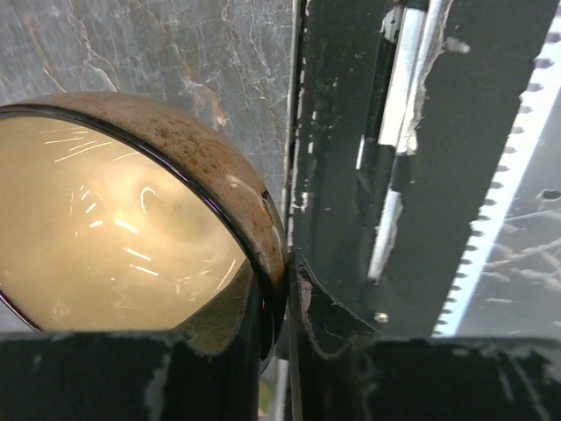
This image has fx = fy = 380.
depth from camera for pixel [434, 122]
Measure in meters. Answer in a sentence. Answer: Along the camera's viewing axis, pixel [434, 122] is 0.200 meters out.
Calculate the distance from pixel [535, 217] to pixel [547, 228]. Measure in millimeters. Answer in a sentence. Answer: The direct distance between pixel [535, 217] and pixel [547, 228] works out to 10 millimeters.
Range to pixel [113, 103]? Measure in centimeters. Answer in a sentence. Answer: From where the picture was taken, pixel [113, 103] is about 10.9 centimeters away.
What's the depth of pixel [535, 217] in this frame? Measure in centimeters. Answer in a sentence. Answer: The camera sees pixel [535, 217] at a depth of 21.2 centimeters.
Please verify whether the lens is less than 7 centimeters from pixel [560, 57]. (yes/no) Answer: No
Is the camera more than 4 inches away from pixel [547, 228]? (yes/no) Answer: Yes
